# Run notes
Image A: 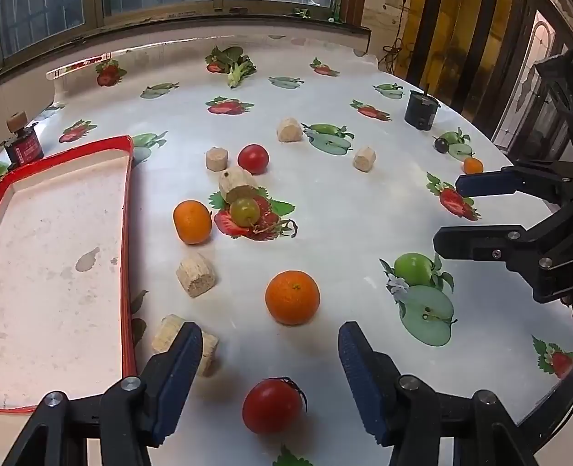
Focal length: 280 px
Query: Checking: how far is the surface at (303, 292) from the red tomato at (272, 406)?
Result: 0.073m
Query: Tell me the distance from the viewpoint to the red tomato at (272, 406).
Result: 0.128m
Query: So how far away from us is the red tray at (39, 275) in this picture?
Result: 0.179m
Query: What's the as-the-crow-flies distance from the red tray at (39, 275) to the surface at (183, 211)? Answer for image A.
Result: 0.153m
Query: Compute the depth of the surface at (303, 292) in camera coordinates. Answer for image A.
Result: 0.175m
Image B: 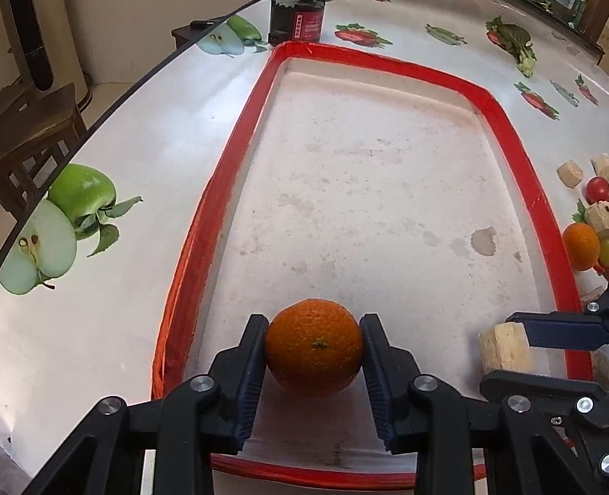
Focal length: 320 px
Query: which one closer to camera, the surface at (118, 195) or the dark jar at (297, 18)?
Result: the surface at (118, 195)
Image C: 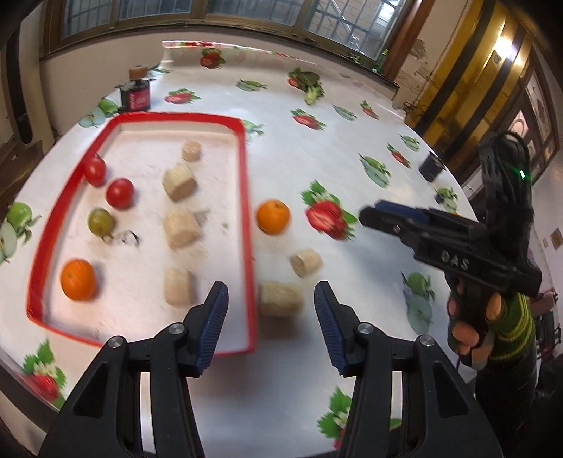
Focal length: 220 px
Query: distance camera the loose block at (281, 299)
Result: 0.164m
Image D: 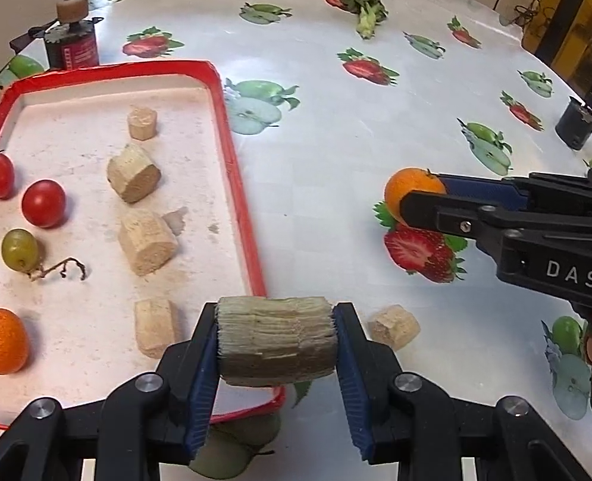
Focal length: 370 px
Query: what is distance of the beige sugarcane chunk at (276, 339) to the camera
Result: 0.106m
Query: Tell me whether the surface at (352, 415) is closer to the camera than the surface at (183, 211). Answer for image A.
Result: yes
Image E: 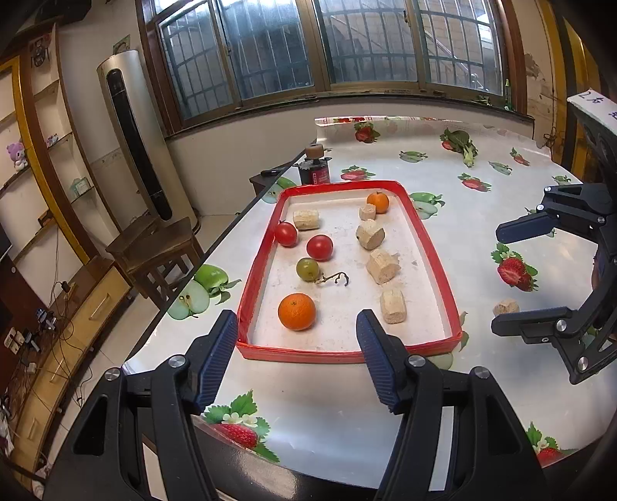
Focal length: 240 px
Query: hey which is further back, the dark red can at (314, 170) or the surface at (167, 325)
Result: the dark red can at (314, 170)
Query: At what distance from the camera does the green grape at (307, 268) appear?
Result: 0.265m
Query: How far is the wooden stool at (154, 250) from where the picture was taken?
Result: 0.996m
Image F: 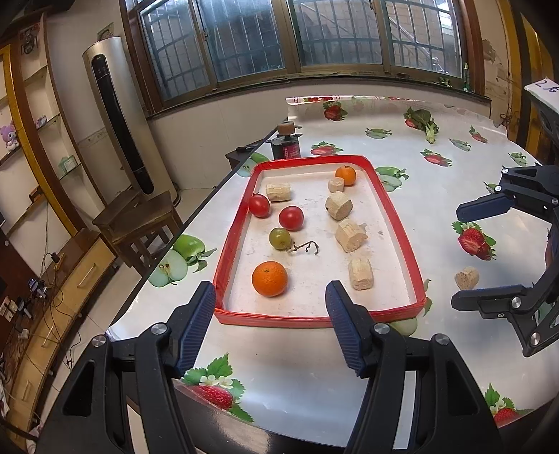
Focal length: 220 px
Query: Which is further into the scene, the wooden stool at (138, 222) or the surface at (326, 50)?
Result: the surface at (326, 50)
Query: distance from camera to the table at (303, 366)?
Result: 0.164m
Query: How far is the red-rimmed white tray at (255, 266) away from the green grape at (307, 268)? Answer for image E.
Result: 0.062m
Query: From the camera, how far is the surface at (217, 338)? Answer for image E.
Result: 0.093m
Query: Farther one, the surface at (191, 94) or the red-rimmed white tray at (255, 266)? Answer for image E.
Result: the surface at (191, 94)
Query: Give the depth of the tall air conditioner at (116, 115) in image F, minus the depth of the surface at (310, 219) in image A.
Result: 0.940m
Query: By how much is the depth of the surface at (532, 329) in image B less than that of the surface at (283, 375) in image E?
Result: 0.072m
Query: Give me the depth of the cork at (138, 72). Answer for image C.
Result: 0.234m
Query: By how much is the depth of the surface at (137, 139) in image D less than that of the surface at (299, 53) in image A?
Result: 0.371m
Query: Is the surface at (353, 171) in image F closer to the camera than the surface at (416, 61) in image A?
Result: yes
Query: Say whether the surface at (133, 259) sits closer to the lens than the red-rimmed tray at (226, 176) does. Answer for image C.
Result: yes
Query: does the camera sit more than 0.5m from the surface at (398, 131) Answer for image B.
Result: no
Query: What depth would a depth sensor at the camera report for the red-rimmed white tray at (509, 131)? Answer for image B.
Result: 0.215m
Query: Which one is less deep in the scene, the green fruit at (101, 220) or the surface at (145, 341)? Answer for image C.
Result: the surface at (145, 341)
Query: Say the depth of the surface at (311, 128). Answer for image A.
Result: 0.400m
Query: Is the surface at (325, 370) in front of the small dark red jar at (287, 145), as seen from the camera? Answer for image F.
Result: yes
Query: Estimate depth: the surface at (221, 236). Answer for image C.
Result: 0.208m
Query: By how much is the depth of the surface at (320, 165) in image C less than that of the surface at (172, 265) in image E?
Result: 1.236m
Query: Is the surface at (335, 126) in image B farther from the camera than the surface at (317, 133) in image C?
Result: no
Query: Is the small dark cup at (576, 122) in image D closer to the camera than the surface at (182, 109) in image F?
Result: yes
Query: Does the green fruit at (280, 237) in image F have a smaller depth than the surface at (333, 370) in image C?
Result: no
